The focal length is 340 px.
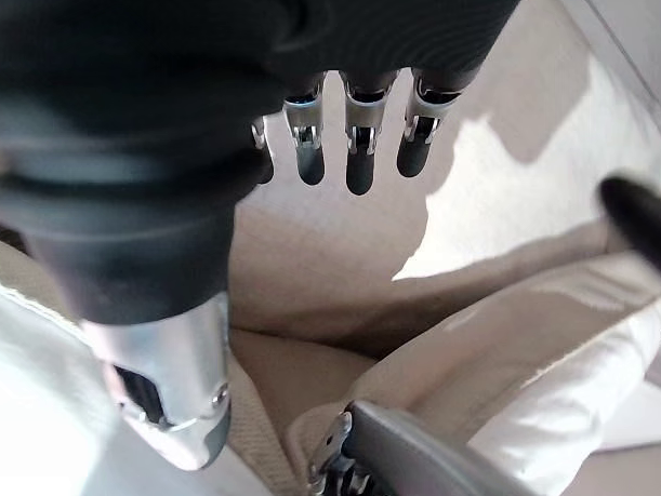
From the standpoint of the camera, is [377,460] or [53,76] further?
[377,460]

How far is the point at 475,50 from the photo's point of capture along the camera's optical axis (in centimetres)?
9.7

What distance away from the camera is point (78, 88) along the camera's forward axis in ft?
0.167

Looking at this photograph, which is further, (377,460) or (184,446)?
(377,460)

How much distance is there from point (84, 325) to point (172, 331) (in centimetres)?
2.1

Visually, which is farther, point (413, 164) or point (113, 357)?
point (413, 164)

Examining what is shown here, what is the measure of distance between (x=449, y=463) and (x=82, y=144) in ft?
0.458

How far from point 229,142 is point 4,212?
0.042m

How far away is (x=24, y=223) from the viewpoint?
0.198ft

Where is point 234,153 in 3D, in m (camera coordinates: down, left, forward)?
(-0.019, 0.020, 0.071)

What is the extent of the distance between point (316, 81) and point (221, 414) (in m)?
0.132

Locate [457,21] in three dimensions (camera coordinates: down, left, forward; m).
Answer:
(-0.052, -0.029, 0.083)

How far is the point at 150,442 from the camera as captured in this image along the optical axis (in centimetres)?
10.2

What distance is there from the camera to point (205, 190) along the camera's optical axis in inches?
2.67

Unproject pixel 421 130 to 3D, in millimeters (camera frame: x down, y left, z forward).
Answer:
(-54, -41, 162)

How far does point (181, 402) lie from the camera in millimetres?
95

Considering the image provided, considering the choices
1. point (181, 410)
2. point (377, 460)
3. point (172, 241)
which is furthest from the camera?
point (377, 460)

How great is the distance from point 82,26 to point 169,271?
4.4 centimetres

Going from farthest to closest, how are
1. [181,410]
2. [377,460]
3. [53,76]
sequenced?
[377,460]
[181,410]
[53,76]

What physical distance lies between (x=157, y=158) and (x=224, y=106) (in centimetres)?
1.5

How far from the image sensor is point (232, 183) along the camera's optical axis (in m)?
0.071

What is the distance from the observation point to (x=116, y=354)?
83 millimetres

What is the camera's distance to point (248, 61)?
6.4cm
